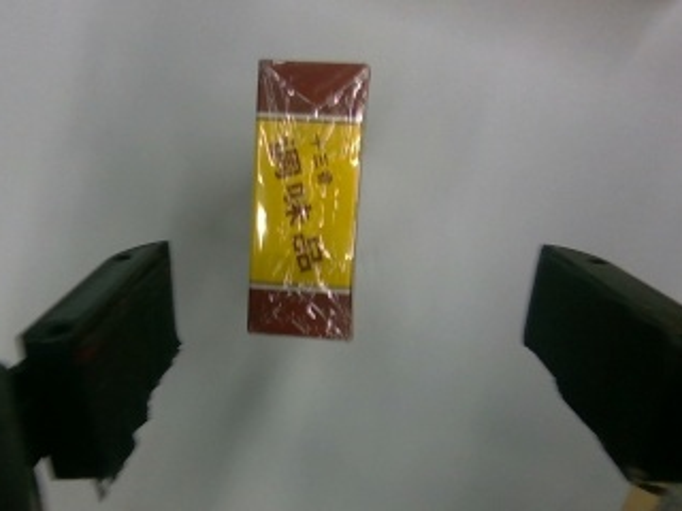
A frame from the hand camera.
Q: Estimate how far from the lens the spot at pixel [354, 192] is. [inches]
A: I'd say 3.8 in.
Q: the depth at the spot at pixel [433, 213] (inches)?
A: Maybe 8.7 in.
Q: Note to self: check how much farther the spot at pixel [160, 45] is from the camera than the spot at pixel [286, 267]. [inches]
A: 4.2 in, approximately.
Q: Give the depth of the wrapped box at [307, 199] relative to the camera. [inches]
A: That's 3.8 in.
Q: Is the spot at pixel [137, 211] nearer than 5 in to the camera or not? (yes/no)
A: No.
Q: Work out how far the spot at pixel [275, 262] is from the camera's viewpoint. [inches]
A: That's 3.9 in.
